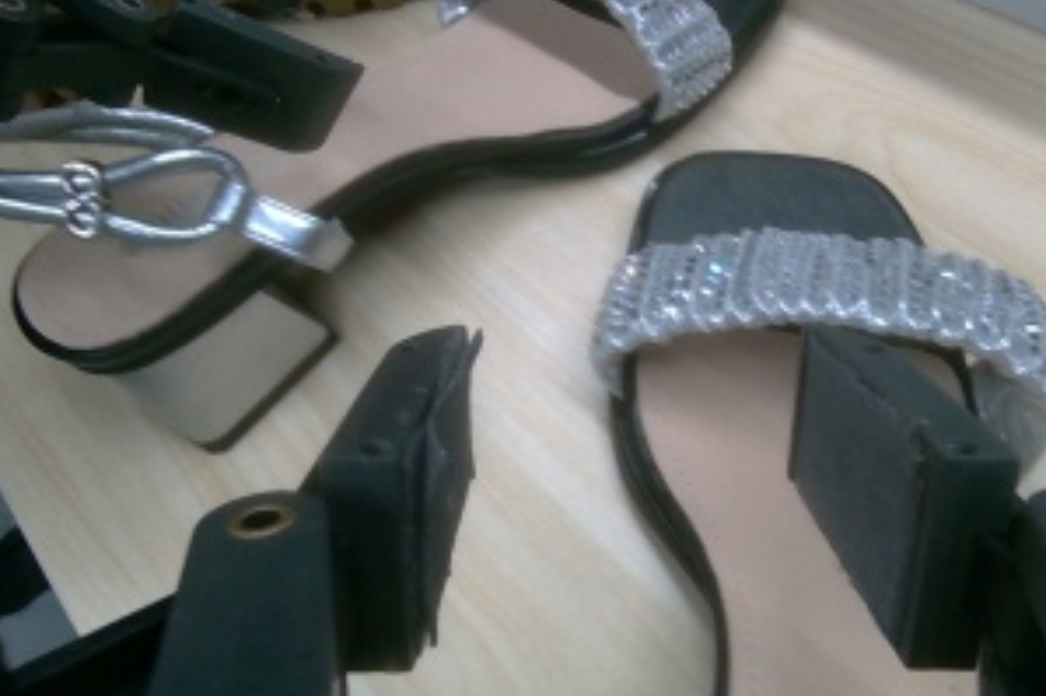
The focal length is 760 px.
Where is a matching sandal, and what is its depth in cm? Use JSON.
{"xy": [148, 306], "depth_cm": 18.9}
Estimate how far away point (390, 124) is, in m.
0.23
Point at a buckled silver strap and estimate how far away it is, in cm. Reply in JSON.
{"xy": [68, 197], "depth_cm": 17.7}
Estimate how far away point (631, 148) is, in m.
0.24
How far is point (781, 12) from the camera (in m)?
0.26
